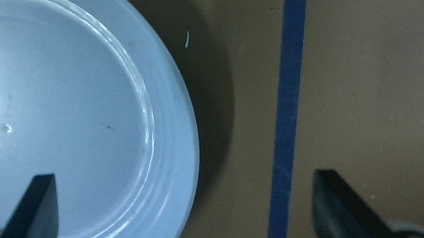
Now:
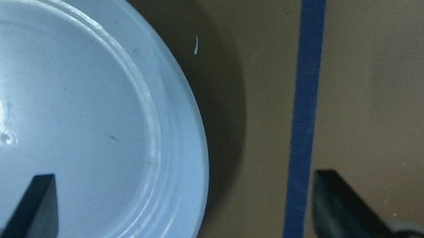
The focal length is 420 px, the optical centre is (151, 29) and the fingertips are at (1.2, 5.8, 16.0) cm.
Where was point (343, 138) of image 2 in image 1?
[325, 126]
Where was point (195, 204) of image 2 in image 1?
[187, 188]
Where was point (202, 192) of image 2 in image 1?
[193, 176]
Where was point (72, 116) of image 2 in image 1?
[70, 106]
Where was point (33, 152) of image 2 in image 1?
[33, 142]
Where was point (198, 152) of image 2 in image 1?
[189, 139]
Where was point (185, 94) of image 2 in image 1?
[178, 85]
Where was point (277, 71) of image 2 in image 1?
[263, 62]
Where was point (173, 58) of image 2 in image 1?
[166, 51]
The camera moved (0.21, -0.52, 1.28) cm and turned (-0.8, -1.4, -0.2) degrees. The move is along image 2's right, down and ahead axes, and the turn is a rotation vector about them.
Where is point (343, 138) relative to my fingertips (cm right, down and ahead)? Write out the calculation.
Match in image 1: (325, 126)
Lens distortion: small
Corrected for the turn = (325, 126) rotated by (0.8, 1.4, 0.2) degrees = (336, 121)
Parallax in y = 121 - 138 = -17 px
Pixels from centre = 121 - 29 = 92 px
Depth = (focal length · move down - pixels from centre · move ahead) / parallax = (420 · (-0.52) - 92 · 1.28) / (-17) = (-218.4 - 117.76) / (-17) = -336.16 / (-17) = 19.8 cm
Right of the camera = (x - centre x) · depth / focal length = (343 - 151) · 19.8 / 420 = 9.1 cm
Down from the camera = (y - centre y) · depth / focal length = (138 - 29) · 19.8 / 420 = 5.1 cm
From the fingertips = (right, down, depth) - fingertips = (9.1, 5.1, 19.8) - (1.2, 5.8, 16.0) = (7.9, -0.7, 3.8) cm
Between the fingers? no
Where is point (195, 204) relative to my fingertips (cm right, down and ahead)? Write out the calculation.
Match in image 1: (187, 188)
Lens distortion: small
Corrected for the turn = (187, 188) rotated by (0.8, 1.4, 0.2) degrees = (197, 182)
Parallax in y = 182 - 204 = -22 px
Pixels from centre = 182 - 29 = 153 px
Depth = (focal length · move down - pixels from centre · move ahead) / parallax = (420 · (-0.52) - 153 · 1.28) / (-22) = (-218.4 - 195.84) / (-22) = -414.24 / (-22) = 18.8 cm
Right of the camera = (x - centre x) · depth / focal length = (195 - 151) · 18.8 / 420 = 2.0 cm
Down from the camera = (y - centre y) · depth / focal length = (204 - 29) · 18.8 / 420 = 7.8 cm
From the fingertips = (right, down, depth) - fingertips = (2.0, 7.8, 18.8) - (1.2, 5.8, 16.0) = (0.8, 2.0, 2.8) cm
Between the fingers? no
